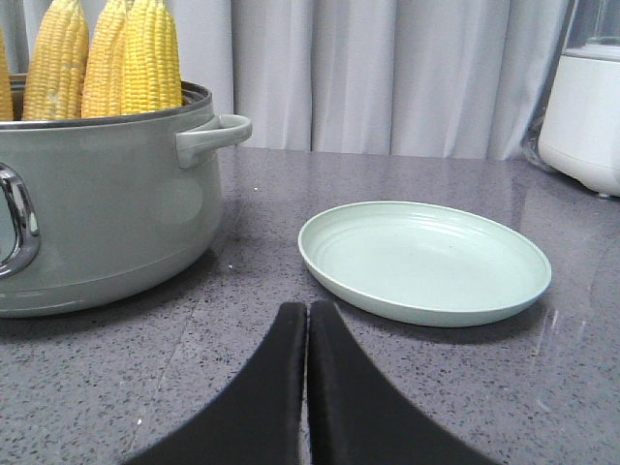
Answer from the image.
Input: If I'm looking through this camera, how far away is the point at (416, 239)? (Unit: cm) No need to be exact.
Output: Roughly 45 cm from the viewpoint.
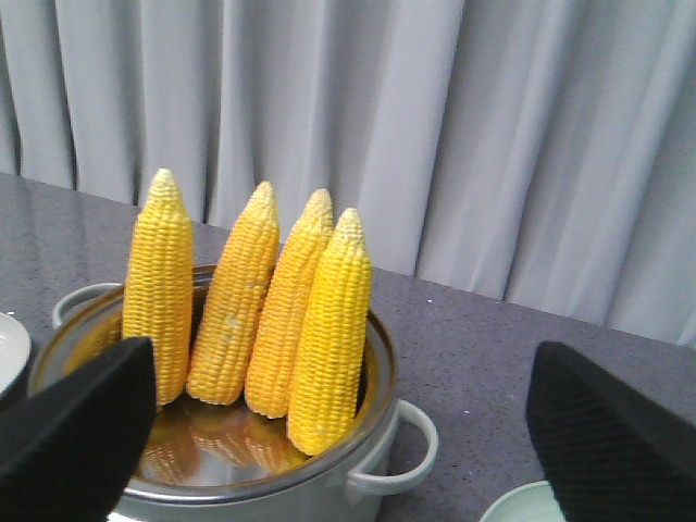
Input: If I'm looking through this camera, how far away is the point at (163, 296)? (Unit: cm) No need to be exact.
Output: Roughly 39 cm from the viewpoint.
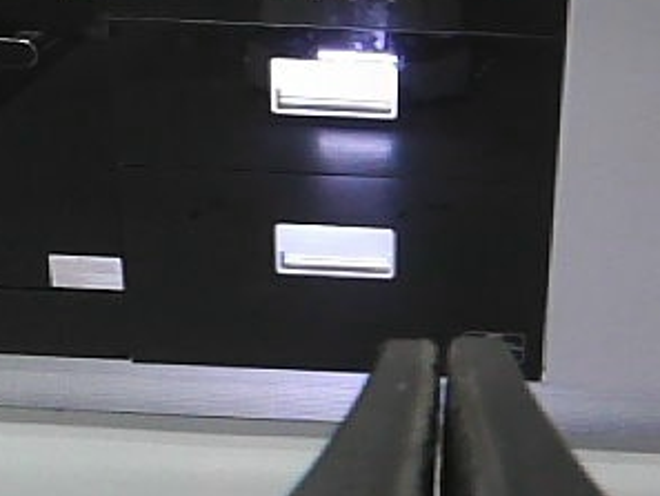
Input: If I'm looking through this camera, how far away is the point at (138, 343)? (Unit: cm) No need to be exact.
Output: Roughly 164 cm from the viewpoint.
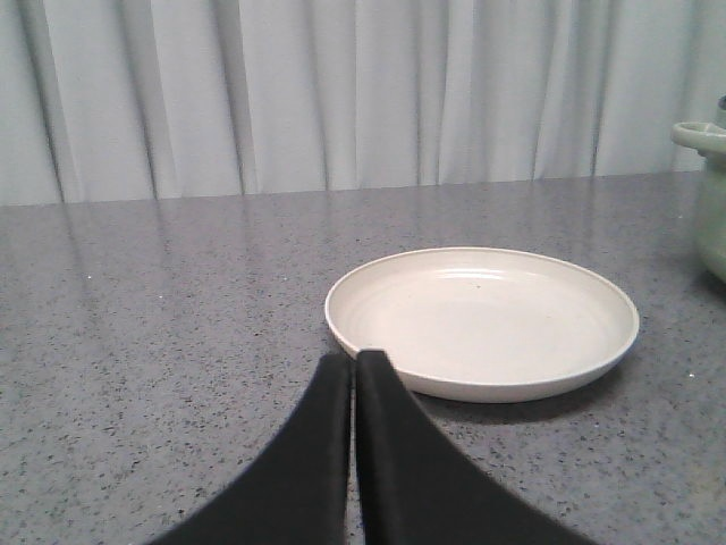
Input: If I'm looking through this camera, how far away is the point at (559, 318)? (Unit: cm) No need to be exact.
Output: Roughly 38 cm from the viewpoint.
